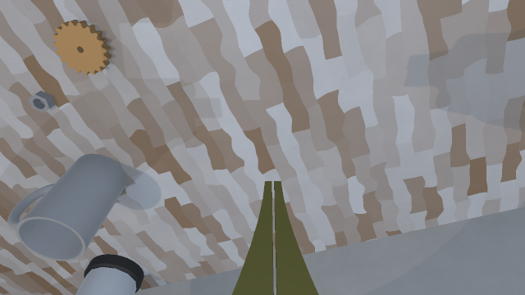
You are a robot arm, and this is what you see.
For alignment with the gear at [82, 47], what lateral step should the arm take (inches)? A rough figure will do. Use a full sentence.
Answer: In the left-right direction, the gear at [82, 47] is displaced from the claw by 7 inches left.
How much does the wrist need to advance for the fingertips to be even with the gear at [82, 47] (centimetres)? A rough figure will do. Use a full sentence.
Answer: In the gripper's forward direction, the gap from the tips to the gear at [82, 47] measures 20 centimetres.
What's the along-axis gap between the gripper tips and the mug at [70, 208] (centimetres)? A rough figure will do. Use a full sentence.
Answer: The mug at [70, 208] lies ahead of the gripper tips, along the gripper axis, by 12 centimetres.
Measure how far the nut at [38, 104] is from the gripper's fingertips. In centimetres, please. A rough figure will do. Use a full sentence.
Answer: The separation between the fingertips and the nut at [38, 104] measures 34 centimetres.
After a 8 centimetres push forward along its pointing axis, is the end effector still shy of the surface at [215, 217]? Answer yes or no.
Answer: yes
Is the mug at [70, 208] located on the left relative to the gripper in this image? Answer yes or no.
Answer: yes
